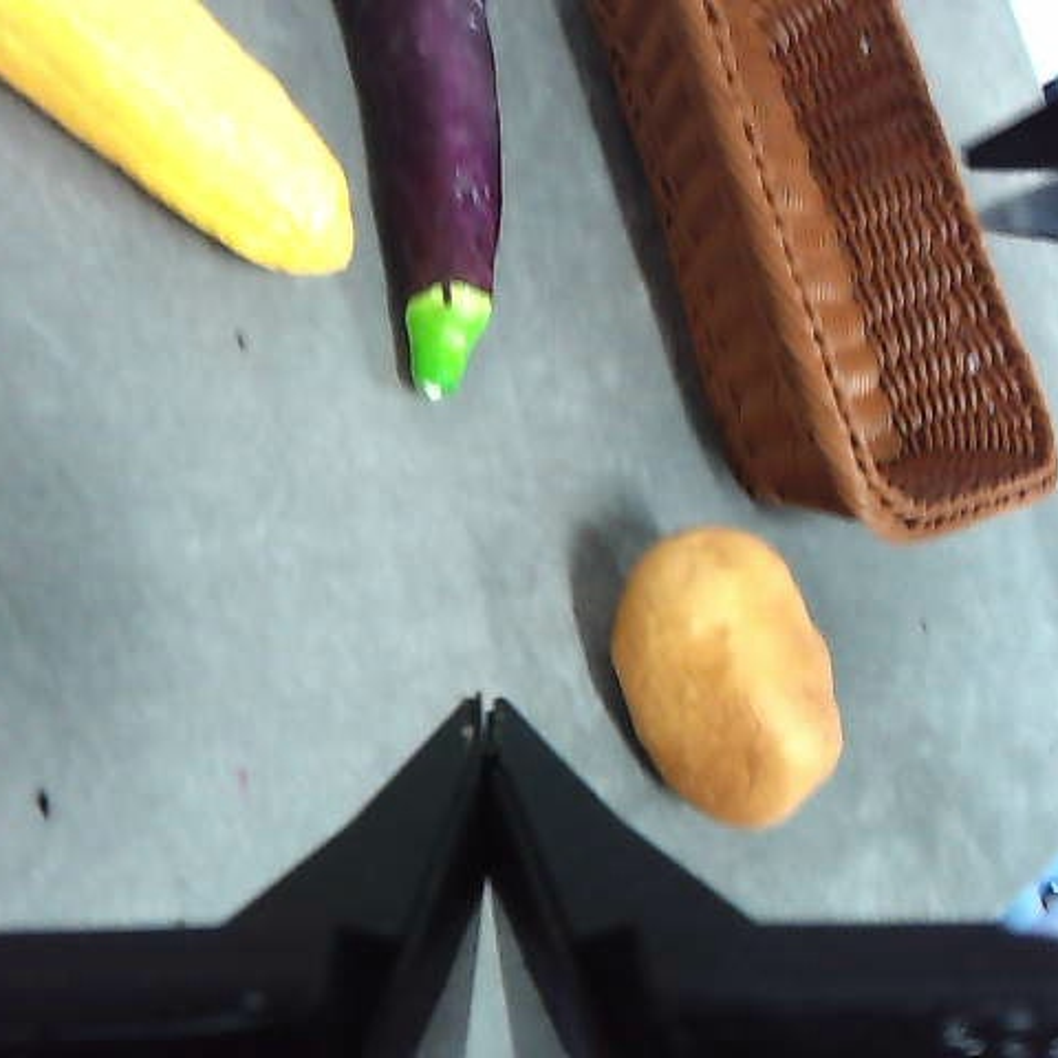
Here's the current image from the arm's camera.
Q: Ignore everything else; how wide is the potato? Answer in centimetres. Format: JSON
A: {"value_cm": 6.3}
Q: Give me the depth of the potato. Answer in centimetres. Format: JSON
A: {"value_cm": 27.7}
